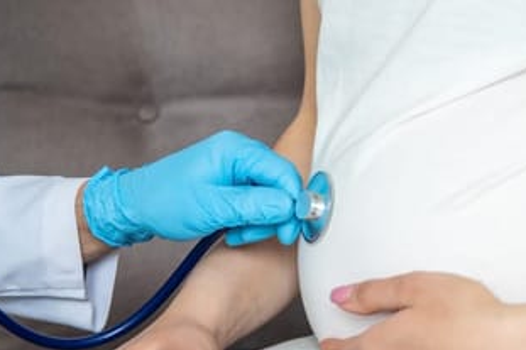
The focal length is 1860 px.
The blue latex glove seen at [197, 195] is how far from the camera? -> 123.0 centimeters
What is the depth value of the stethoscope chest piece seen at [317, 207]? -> 116.7 centimeters
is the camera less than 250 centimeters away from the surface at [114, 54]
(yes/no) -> Yes
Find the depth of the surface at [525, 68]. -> 111.6 centimeters
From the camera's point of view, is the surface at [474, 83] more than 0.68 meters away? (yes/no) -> Yes
